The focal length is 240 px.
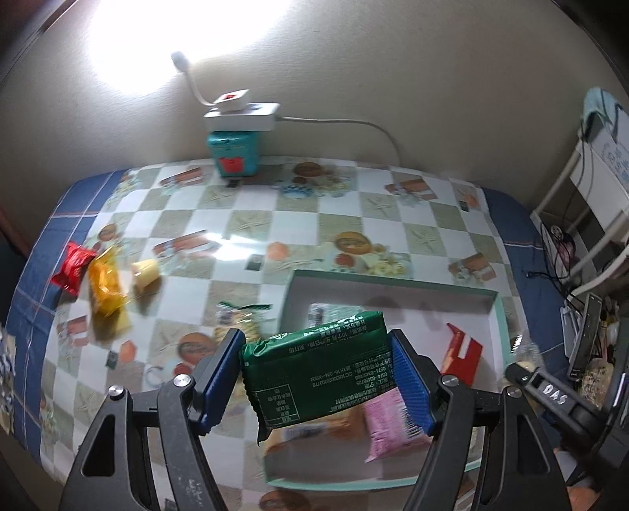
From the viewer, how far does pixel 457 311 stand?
0.911 feet

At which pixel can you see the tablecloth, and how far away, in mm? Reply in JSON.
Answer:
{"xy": [274, 219], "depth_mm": 339}

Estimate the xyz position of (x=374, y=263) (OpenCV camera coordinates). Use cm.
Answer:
(8.1, -0.9, 31.1)

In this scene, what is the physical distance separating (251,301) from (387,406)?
0.613 ft

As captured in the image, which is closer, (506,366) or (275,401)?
(275,401)

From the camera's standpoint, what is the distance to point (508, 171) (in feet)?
1.28

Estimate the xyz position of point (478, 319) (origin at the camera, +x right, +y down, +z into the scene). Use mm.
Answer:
(228, 69, 273)

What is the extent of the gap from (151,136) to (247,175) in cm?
24.5

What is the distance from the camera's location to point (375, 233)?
337mm

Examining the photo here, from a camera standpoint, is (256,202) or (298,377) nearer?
(298,377)

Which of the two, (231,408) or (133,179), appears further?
(133,179)

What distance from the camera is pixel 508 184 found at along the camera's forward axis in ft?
1.37

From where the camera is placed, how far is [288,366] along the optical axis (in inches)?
3.75

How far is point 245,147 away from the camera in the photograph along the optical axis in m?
0.33

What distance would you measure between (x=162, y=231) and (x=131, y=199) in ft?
0.48

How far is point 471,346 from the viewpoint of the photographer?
225mm

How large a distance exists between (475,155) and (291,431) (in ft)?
1.83

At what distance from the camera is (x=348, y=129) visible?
0.37 metres

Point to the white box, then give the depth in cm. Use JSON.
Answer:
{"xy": [392, 291], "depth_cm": 27.9}

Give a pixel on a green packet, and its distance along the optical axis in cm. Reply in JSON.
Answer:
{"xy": [317, 369], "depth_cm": 9.7}
